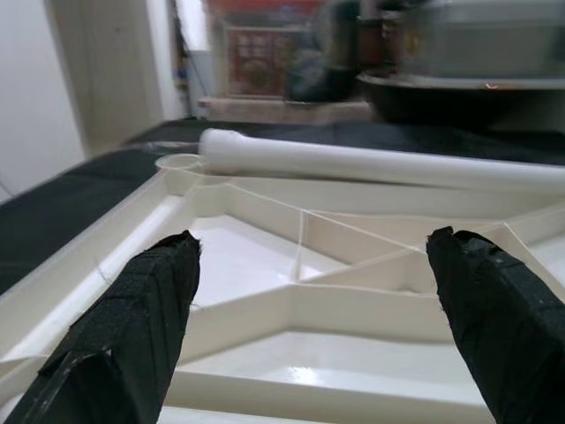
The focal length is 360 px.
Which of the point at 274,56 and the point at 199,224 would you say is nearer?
the point at 199,224

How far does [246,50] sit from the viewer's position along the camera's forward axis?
0.995 m

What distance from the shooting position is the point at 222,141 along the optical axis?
366 millimetres

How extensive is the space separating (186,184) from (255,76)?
755 mm

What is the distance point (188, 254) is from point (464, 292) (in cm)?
7.0

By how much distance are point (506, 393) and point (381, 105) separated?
0.762m

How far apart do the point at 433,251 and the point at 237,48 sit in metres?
1.018

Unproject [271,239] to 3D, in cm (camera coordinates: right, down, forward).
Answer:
(-1.0, 2.5, 29.5)

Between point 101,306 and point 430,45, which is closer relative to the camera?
point 101,306

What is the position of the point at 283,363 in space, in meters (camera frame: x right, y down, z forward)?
(0.000, 0.076, 0.176)

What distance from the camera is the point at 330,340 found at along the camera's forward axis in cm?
18.5

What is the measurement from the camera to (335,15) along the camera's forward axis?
0.967m

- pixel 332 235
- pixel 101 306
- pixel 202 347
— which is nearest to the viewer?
pixel 101 306

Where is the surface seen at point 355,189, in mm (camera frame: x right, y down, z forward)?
(66, -18, 331)

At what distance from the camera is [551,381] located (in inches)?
2.40

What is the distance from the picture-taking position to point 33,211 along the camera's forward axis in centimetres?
37.3

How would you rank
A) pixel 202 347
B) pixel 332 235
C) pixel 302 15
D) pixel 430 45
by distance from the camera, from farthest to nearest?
1. pixel 302 15
2. pixel 430 45
3. pixel 332 235
4. pixel 202 347

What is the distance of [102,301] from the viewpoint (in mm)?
69

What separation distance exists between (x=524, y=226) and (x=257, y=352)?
0.770ft

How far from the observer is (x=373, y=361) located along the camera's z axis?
0.567 feet

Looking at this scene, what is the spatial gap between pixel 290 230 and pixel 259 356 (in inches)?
5.12

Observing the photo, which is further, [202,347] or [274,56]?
[274,56]

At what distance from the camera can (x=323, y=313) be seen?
0.650ft
